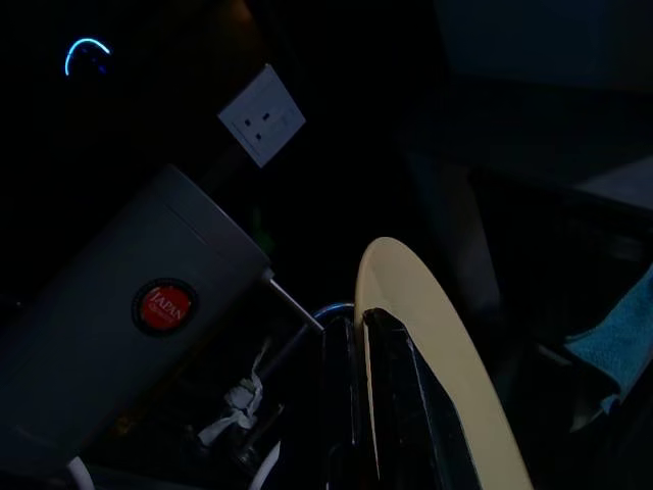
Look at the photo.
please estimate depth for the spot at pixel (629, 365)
around 0.482 meters
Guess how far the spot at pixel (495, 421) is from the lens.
around 0.240 meters
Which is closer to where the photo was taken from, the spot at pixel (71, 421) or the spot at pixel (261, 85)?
the spot at pixel (71, 421)
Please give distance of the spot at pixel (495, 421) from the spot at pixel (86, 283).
around 0.285 meters
